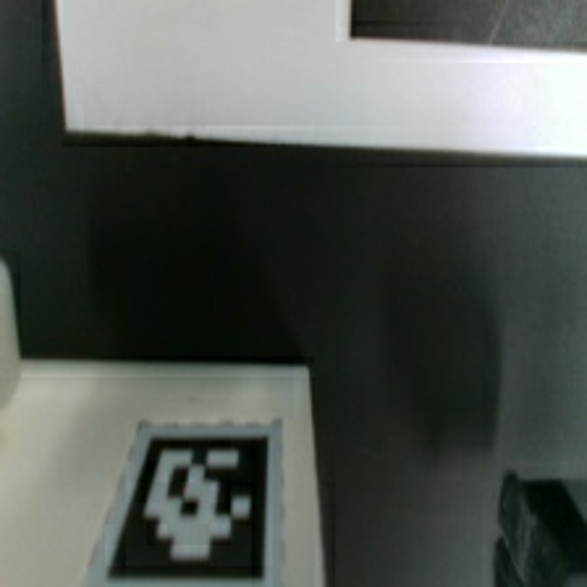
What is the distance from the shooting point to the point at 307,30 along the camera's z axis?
8.9 centimetres

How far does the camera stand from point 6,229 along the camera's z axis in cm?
9.4

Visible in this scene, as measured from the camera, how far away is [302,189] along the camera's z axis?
9.5 centimetres
